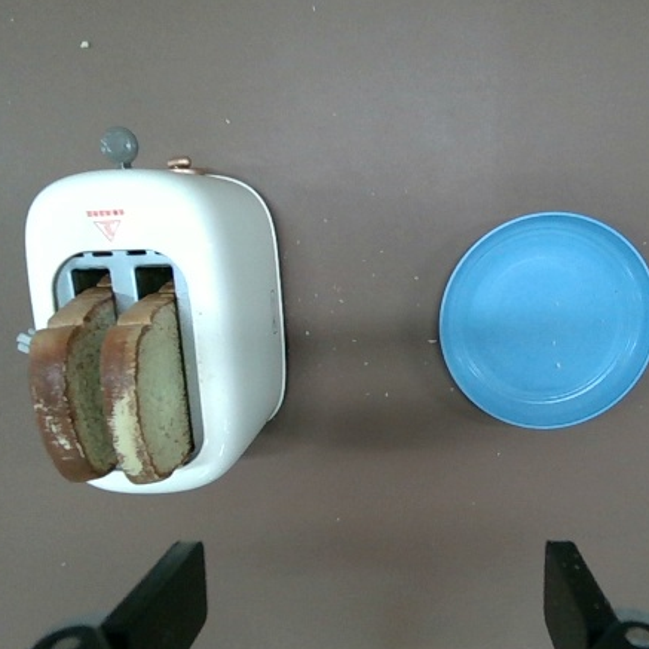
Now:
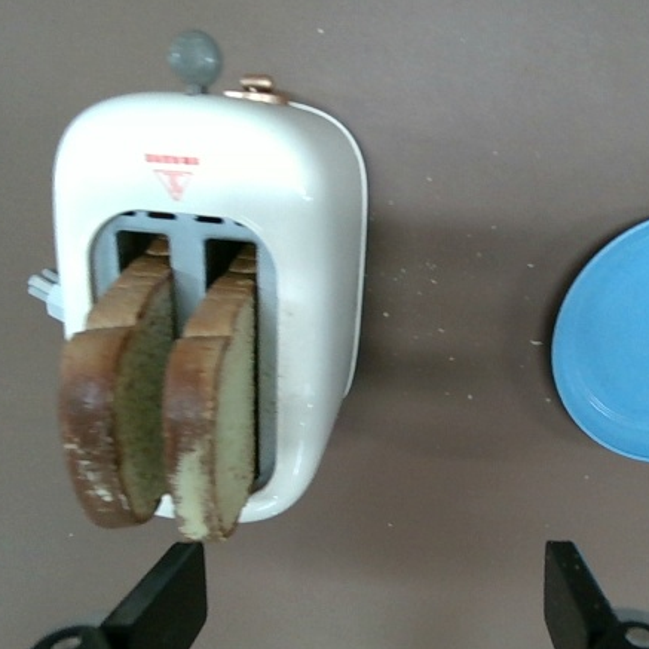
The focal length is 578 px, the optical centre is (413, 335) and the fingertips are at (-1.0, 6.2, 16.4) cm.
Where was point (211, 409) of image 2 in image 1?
[134, 367]
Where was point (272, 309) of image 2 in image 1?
[188, 312]
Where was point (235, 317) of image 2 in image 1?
[155, 313]
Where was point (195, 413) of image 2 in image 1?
[122, 371]
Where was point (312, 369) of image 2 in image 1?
[225, 356]
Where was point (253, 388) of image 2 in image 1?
[181, 375]
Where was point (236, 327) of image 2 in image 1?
[157, 321]
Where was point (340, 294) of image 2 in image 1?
[247, 304]
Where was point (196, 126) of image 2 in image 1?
[120, 188]
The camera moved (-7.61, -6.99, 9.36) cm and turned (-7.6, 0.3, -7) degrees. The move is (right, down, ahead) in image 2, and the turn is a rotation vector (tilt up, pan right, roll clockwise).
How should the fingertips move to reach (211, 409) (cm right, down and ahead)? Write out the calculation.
In image 1: (134, 367)
Lens distortion: small
With the camera's turn undone = (134, 367) rotated by (7.6, -0.3, 7) degrees = (132, 256)
Shift in y = 256 - 409 = -153 px
Pixels from centre = 256 - 335 = -79 px
Depth = (focal length · move down - pixels from centre · move ahead) / shift = (578 · (-6.99) - (-79) · 9.36) / (-153) = (-4040.22 - (-739.44)) / (-153) = -3300.78 / (-153) = 21.6 cm
Right of the camera = (x - centre x) · depth / focal length = (211 - 413) · 21.6 / 578 = -7.5 cm
Down from the camera = (y - centre y) · depth / focal length = (409 - 335) · 21.6 / 578 = 2.8 cm
Offset = (right, down, depth) - fingertips = (-7.5, 2.8, 21.6) - (-1.0, 6.2, 16.4) = (-6.5, -3.4, 5.2) cm
Would the fingertips close on that exact spot? no
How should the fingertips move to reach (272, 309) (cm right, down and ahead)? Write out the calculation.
In image 1: (188, 312)
Lens distortion: small
With the camera's turn undone = (188, 312) rotated by (7.6, -0.3, 7) degrees = (190, 206)
Shift in y = 206 - 309 = -103 px
Pixels from centre = 206 - 335 = -129 px
Depth = (focal length · move down - pixels from centre · move ahead) / shift = (578 · (-6.99) - (-129) · 9.36) / (-103) = (-4040.22 - (-1207.44)) / (-103) = -2832.78 / (-103) = 27.5 cm
Right of the camera = (x - centre x) · depth / focal length = (272 - 413) · 27.5 / 578 = -6.7 cm
Down from the camera = (y - centre y) · depth / focal length = (309 - 335) · 27.5 / 578 = -1.2 cm
Offset = (right, down, depth) - fingertips = (-6.7, -1.2, 27.5) - (-1.0, 6.2, 16.4) = (-5.7, -7.4, 11.1) cm
Would the fingertips close on that exact spot? no
